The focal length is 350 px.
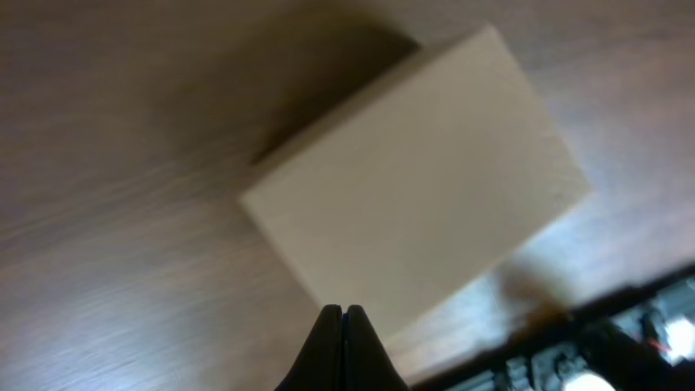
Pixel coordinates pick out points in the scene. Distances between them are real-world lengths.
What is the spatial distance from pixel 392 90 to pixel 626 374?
43.0 centimetres

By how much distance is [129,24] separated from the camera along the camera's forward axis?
0.867 ft

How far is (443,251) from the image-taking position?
231mm

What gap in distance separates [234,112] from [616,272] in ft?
1.665

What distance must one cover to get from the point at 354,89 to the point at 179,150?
16.0 centimetres

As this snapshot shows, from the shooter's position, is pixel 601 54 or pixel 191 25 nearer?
pixel 191 25

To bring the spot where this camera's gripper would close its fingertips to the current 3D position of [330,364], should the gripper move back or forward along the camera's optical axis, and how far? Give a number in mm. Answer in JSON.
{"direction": "back", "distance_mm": 32}

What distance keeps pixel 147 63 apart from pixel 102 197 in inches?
4.59

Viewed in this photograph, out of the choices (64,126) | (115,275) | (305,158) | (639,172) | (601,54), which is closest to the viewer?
(305,158)

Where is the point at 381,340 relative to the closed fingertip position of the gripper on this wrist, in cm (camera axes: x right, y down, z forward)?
(2.3, 6.1, 13.7)

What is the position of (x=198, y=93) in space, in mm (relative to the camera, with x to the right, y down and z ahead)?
(-124, -84, 288)

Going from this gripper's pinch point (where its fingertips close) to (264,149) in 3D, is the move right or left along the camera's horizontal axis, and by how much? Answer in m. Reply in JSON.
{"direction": "left", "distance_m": 0.074}

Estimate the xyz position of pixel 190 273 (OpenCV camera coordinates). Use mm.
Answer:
(-148, 71, 328)

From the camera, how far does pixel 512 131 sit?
23.4 centimetres

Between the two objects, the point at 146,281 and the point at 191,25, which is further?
the point at 146,281

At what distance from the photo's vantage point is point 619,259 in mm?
455

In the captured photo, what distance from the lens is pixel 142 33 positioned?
26.7cm

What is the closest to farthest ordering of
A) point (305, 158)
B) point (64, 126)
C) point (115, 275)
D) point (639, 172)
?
point (305, 158), point (64, 126), point (115, 275), point (639, 172)

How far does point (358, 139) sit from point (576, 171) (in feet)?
0.488

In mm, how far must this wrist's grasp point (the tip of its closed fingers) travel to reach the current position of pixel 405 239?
140

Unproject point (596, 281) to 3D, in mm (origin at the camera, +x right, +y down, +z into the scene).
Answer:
(325, 112, 457)

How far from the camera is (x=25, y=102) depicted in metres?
0.262

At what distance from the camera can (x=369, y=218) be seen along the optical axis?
8.97 inches

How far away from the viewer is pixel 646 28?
370 mm

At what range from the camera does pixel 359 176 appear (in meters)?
0.228

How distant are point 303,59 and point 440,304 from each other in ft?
0.732

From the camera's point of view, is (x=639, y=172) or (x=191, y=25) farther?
(x=639, y=172)
